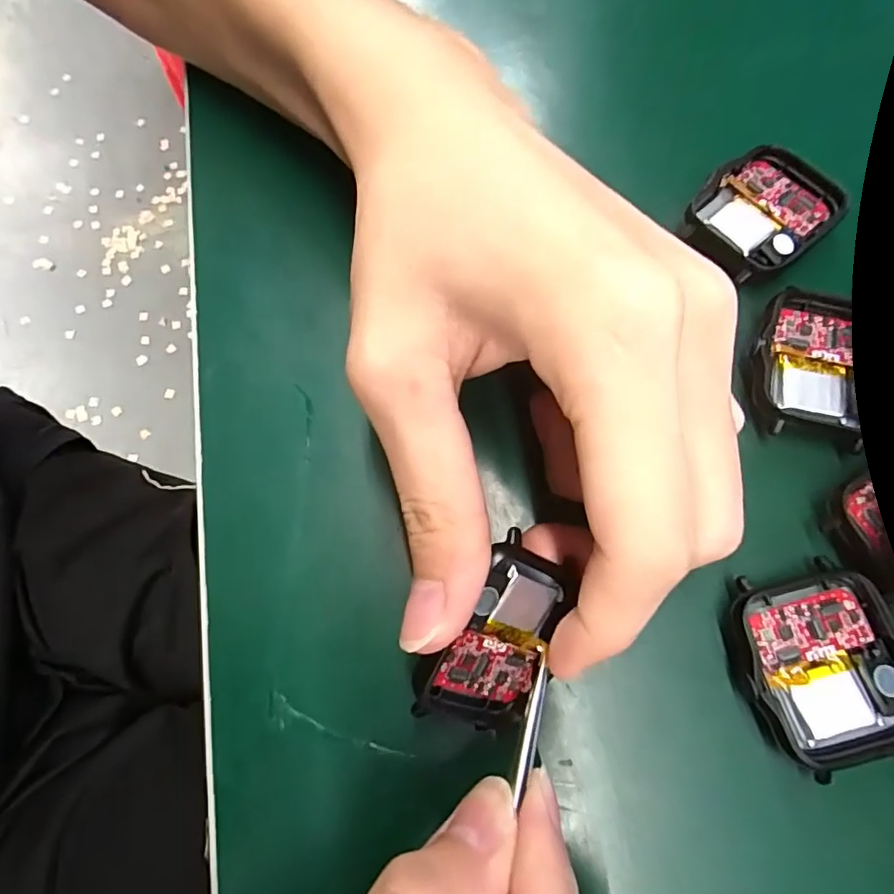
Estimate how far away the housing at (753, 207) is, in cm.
17.7
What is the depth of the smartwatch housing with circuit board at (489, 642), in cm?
13.4
